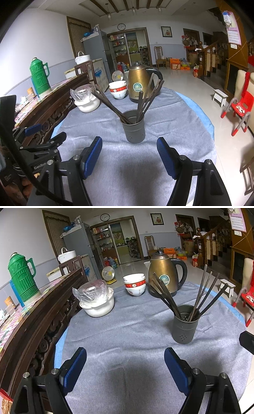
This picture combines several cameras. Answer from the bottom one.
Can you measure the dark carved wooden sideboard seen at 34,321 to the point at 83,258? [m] It's about 1.960 metres.
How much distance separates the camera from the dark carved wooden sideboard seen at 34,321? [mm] Around 336 millimetres.
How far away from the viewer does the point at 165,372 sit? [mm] About 253 millimetres from the camera.
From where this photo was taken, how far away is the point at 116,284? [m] Estimated at 2.563 metres.
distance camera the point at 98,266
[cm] That's 278.5 centimetres.
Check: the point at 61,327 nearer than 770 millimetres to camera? Yes
